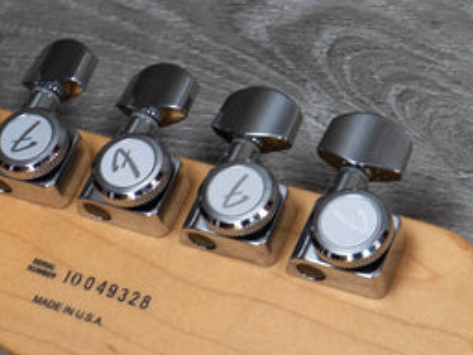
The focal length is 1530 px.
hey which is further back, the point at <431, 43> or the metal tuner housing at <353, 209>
the point at <431, 43>

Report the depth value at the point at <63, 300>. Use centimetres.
33.7 centimeters

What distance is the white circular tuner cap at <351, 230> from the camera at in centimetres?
32.2 centimeters

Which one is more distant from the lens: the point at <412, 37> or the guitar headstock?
the point at <412, 37>

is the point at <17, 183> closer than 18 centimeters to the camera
no

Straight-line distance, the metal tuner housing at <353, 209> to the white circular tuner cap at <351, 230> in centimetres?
0.5 centimeters

